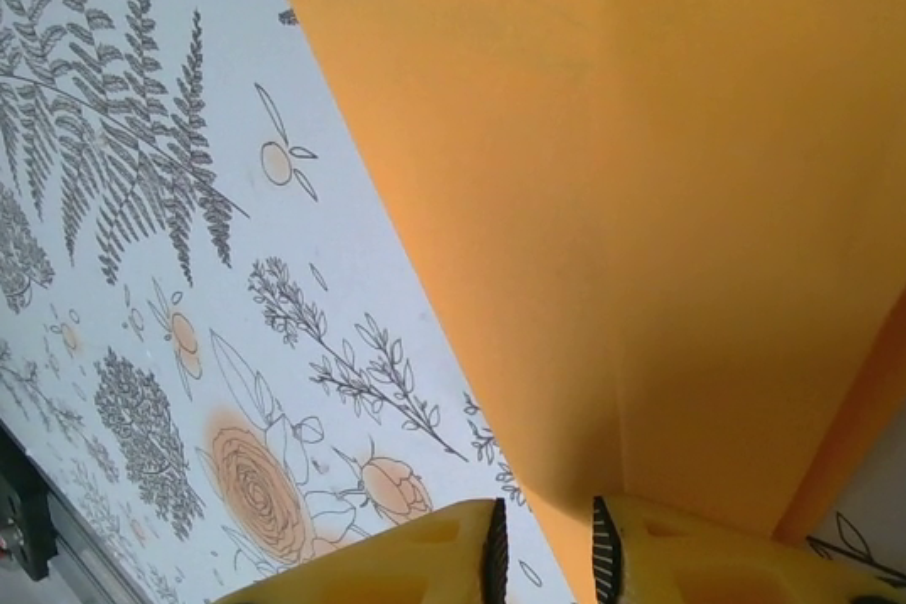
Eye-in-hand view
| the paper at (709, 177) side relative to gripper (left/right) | right |
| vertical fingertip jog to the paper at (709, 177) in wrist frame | 51 mm up |
